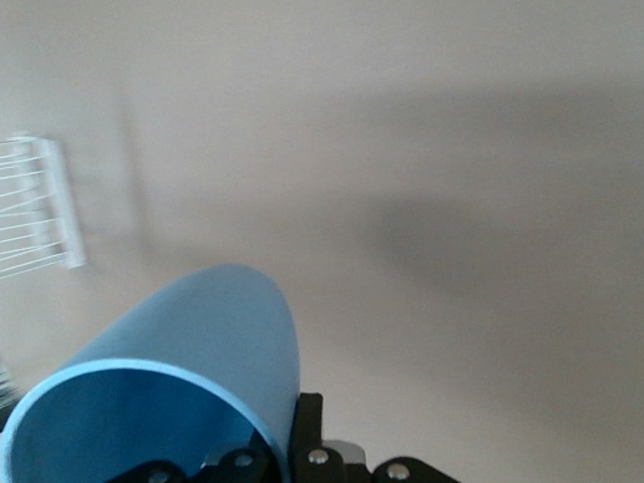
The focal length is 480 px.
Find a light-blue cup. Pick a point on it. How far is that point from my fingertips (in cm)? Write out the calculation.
Where the fingertips would meet: pixel (292, 418), depth ≈ 16.4 cm
Light-blue cup: pixel (192, 372), depth ≈ 11.4 cm
Ahead = object depth - fingertip depth = 11.4 - 16.4 = -5.0 cm
Right of the fingertips ≈ -2.0 cm
Down from the fingertips ≈ -2.9 cm
Straight-line distance = sqrt(ahead^2 + right^2 + down^2) = sqrt((-5.0)^2 + (-2.0)^2 + (-2.9)^2) = 6.1 cm
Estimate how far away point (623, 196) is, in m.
0.32
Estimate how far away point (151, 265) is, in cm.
72.9
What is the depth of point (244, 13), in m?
0.48
